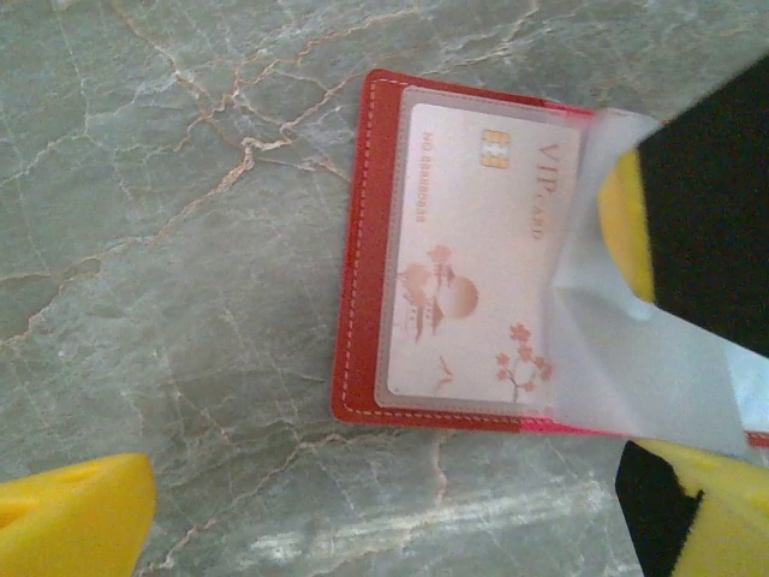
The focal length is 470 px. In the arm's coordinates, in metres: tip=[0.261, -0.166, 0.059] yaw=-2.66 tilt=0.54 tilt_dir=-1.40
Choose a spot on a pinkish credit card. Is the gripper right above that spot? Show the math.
Pinkish credit card: at (475, 253)
Where the gripper would land: (360, 419)
Error right in the picture ≈ 0.037 m
Error up in the picture ≈ 0.049 m
Picture right, in the arm's axes = (cos(yaw), sin(yaw)) = (cos(-2.66), sin(-2.66)) = (-0.886, -0.463)
Picture up, in the arm's axes = (-sin(yaw), cos(yaw)) = (0.463, -0.886)
Move = error right * picture right + error up * picture up = 0.037 * (-0.886, -0.463) + 0.049 * (0.463, -0.886) = (-0.010, -0.061) m
Goal = tip + move = (0.261, -0.166) + (-0.010, -0.061) = (0.251, -0.227) m
Distance to move = sqrt((-0.010)^2 + (-0.061)^2) = 0.062 m
Lined up (within 0.02 m)? 0.062 >= 0.02, so no
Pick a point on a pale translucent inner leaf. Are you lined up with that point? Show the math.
Pale translucent inner leaf: at (625, 361)
Where the gripper would land: (360, 419)
Error right in the picture ≈ 0.075 m
Error up in the picture ≈ 0.015 m
Picture right, in the arm's axes = (cos(yaw), sin(yaw)) = (cos(-2.66), sin(-2.66)) = (-0.886, -0.463)
Picture up, in the arm's axes = (-sin(yaw), cos(yaw)) = (0.463, -0.886)
Move = error right * picture right + error up * picture up = 0.075 * (-0.886, -0.463) + 0.015 * (0.463, -0.886) = (-0.060, -0.048) m
Goal = tip + move = (0.261, -0.166) + (-0.060, -0.048) = (0.201, -0.214) m
Distance to move = sqrt((-0.060)^2 + (-0.048)^2) = 0.077 m
Lined up (within 0.02 m)? 0.077 >= 0.02, so no
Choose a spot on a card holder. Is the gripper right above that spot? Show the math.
Card holder: at (358, 241)
Where the gripper would land: (360, 419)
Error right in the picture ≈ 0.000 m
Error up in the picture ≈ 0.052 m
Picture right, in the arm's axes = (cos(yaw), sin(yaw)) = (cos(-2.66), sin(-2.66)) = (-0.886, -0.463)
Picture up, in the arm's axes = (-sin(yaw), cos(yaw)) = (0.463, -0.886)
Move = error right * picture right + error up * picture up = 0.000 * (-0.886, -0.463) + 0.052 * (0.463, -0.886) = (0.024, -0.046) m
Goal = tip + move = (0.261, -0.166) + (0.024, -0.046) = (0.285, -0.212) m
Distance to move = sqrt(0.024^2 + (-0.046)^2) = 0.052 m
Lined up (within 0.02 m)? 0.052 >= 0.02, so no
